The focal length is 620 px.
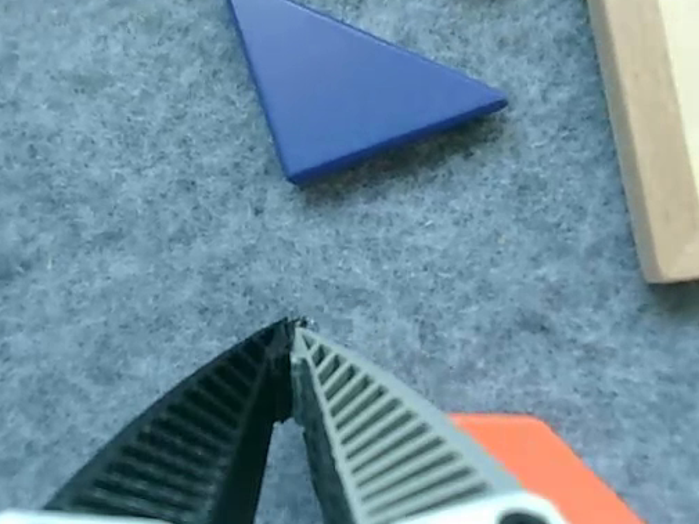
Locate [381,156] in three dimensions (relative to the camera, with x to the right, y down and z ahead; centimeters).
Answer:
(0.7, -2.2, 13.2)

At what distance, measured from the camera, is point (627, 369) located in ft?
0.42

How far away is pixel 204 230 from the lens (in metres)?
0.14

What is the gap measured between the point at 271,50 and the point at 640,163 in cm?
7.4

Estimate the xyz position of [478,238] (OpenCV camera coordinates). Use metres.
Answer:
(0.026, -0.005, 0.130)

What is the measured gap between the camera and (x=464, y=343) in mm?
130

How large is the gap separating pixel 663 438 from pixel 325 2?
113 mm

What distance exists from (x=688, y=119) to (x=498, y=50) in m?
0.04

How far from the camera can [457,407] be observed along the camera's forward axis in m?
0.13

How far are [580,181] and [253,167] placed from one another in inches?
2.67

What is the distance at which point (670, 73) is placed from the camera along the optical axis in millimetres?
119

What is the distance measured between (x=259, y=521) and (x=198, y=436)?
49 millimetres

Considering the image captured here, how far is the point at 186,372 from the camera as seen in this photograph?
13.5 centimetres

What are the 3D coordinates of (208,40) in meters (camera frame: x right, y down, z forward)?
(-0.031, -0.049, 0.136)

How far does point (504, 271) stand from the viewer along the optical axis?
0.424ft

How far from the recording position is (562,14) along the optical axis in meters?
0.13

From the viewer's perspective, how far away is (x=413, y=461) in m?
0.09

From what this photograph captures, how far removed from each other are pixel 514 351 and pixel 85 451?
0.309 feet
